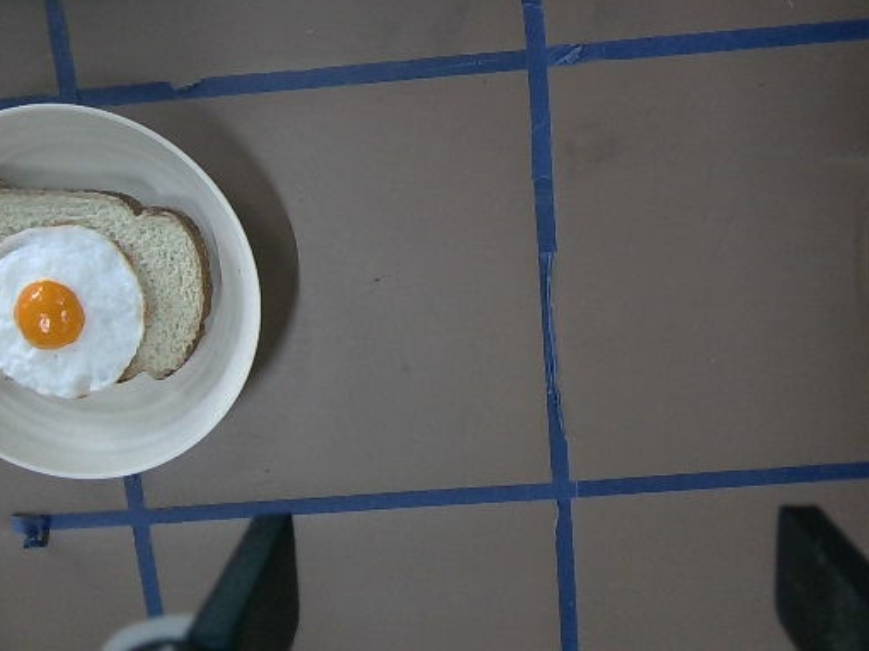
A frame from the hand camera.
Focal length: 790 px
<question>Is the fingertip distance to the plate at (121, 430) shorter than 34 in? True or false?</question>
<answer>true</answer>
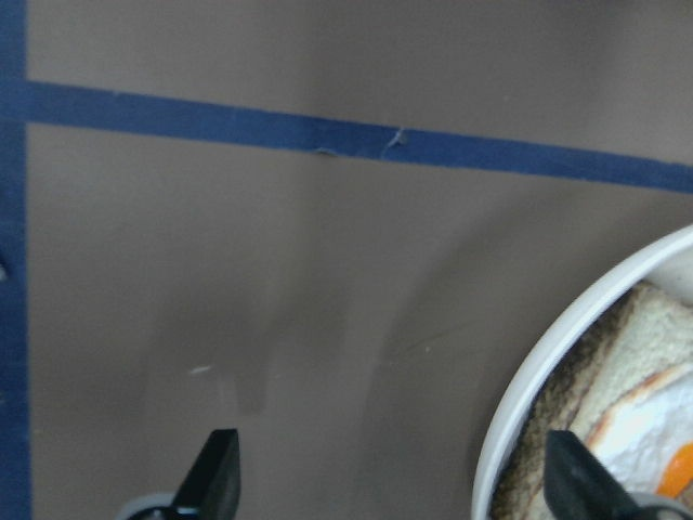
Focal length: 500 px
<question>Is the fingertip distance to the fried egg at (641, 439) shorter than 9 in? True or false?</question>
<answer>true</answer>
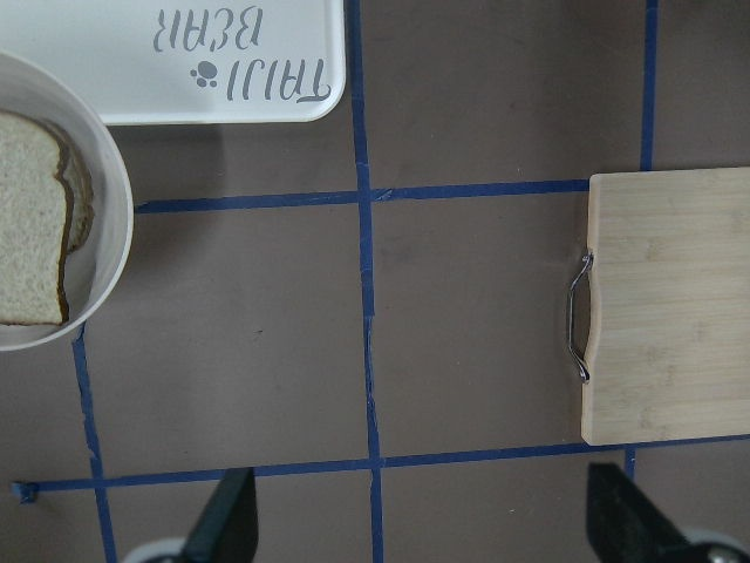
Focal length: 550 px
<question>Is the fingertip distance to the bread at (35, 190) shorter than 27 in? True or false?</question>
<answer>true</answer>
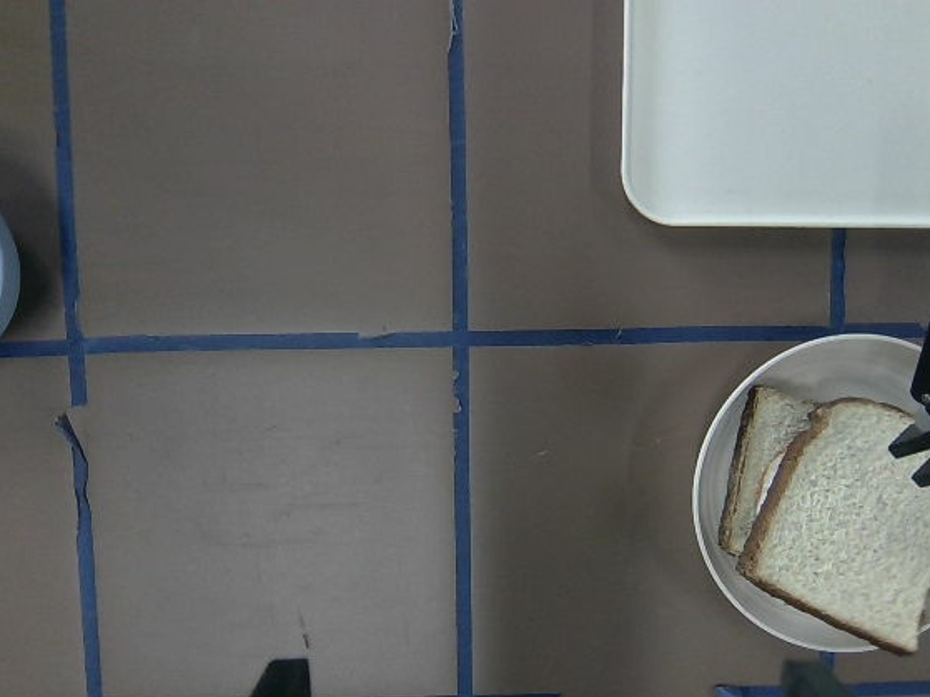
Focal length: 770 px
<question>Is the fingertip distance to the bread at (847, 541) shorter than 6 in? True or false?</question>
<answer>false</answer>
